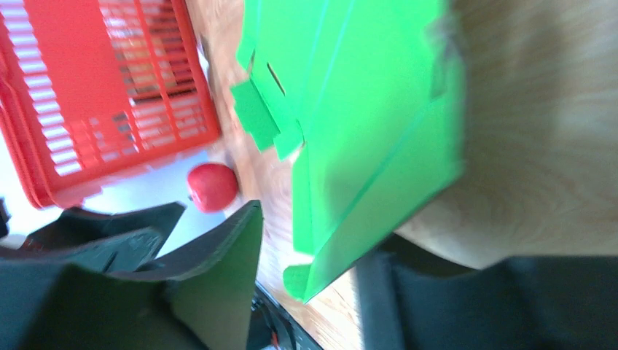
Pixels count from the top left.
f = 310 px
Q: Should the operator aim the camera further right or left to frame the red apple in the middle?
A: left
Q: Which vertical rule-of-thirds line is the red apple farther from: right or left?
A: right
